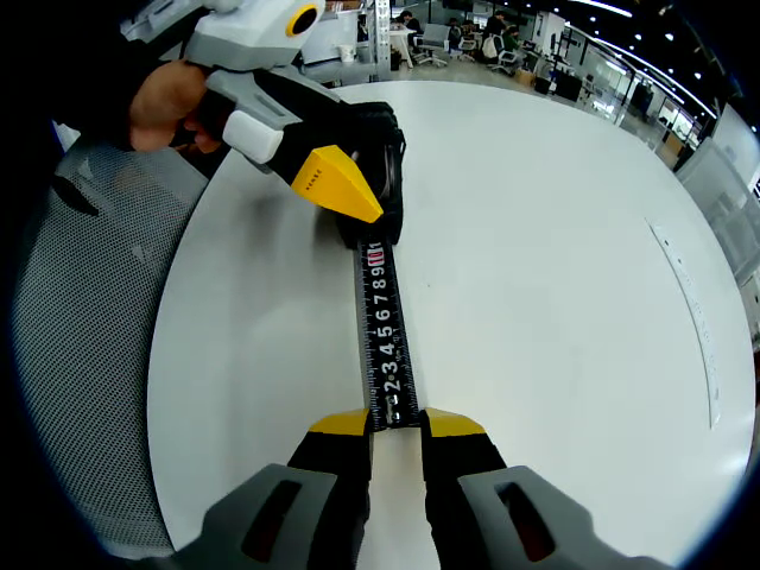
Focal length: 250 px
Input: Ignore everything else; how wide is the tape measure at (x=386, y=365)?
Output: Roughly 0.9 inches.
